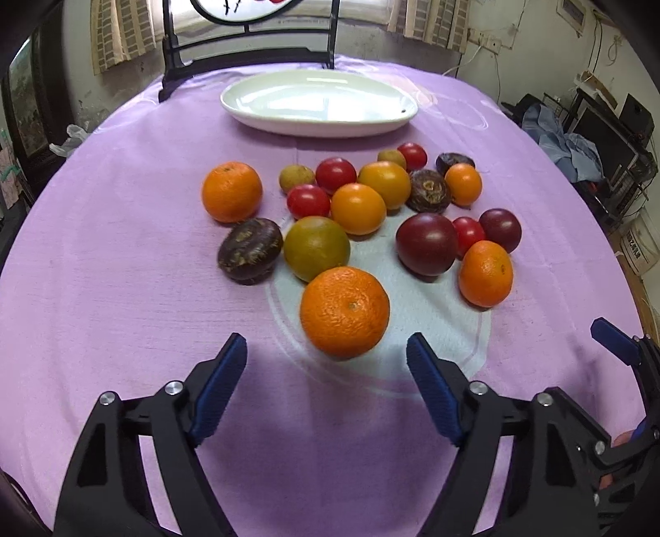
Of the dark plum at [427, 244] and the empty white oval plate at [319, 102], the more distant from the viewpoint is the empty white oval plate.
Going straight from the green-orange fruit at [316, 247] to the empty white oval plate at [319, 102] covers 0.278 metres.
The green-orange fruit at [316, 247] and pixel [364, 313] differ in depth, and the closer of them is pixel [364, 313].
Measured from the camera, pixel [229, 333] is 0.131 metres away.
